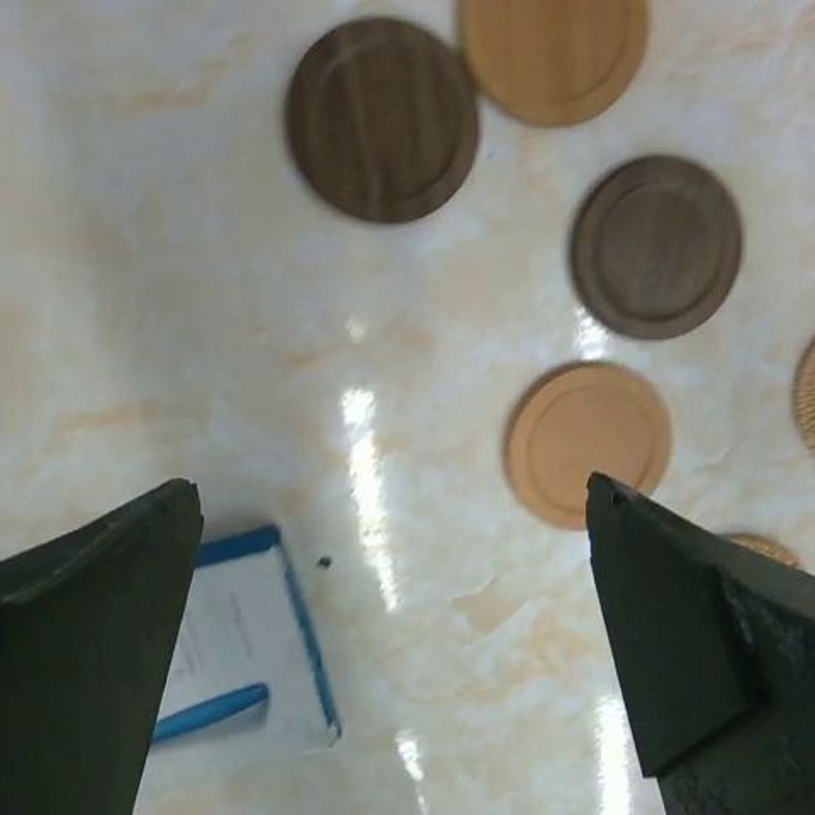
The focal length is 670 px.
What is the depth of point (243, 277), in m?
0.314
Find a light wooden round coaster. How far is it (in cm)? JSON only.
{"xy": [593, 416], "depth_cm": 34.2}
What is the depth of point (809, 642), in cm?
6.7
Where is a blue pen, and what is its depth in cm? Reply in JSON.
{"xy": [213, 712], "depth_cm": 32.0}
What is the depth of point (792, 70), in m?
0.323
